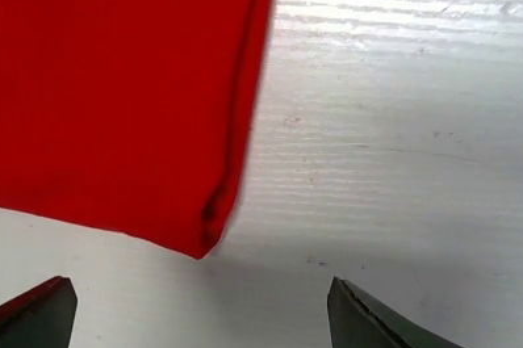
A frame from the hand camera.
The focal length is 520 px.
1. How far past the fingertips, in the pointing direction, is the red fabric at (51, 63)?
0.087m
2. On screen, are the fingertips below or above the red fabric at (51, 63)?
below
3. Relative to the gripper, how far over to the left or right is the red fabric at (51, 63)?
0.057m to the left
